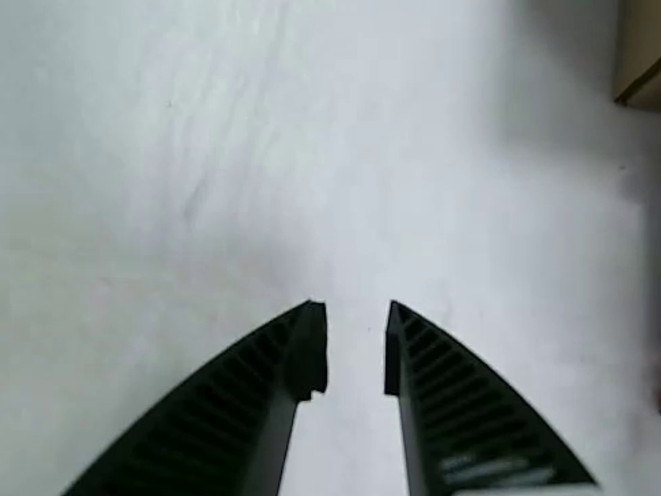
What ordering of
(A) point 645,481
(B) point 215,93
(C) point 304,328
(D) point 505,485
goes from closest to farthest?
(D) point 505,485
(C) point 304,328
(A) point 645,481
(B) point 215,93

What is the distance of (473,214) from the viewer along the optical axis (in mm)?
165

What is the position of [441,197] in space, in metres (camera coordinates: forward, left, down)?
(0.166, -0.031, -0.014)

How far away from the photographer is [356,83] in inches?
6.83

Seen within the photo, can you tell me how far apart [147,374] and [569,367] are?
10.9 centimetres

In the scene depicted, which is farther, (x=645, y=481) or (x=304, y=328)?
(x=645, y=481)

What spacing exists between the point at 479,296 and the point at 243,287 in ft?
0.206

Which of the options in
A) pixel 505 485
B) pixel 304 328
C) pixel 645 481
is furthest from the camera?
pixel 645 481

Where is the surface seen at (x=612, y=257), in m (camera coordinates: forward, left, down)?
(0.161, -0.075, 0.003)

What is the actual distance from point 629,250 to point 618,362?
0.030m

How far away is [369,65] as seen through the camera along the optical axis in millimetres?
174

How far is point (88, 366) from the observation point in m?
0.162

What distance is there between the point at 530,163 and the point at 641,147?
1.23 inches

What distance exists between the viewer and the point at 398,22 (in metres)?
0.177

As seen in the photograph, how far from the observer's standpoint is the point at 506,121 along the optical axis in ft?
0.556

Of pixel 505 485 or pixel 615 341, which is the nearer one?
pixel 505 485

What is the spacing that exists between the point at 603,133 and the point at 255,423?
0.417 feet

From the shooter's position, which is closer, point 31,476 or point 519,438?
point 519,438

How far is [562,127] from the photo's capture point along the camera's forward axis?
169 millimetres

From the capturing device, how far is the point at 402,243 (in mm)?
164

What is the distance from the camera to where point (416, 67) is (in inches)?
6.84

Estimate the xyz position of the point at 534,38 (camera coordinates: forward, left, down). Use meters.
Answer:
(0.174, -0.059, -0.060)

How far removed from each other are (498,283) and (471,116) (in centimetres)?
4.8
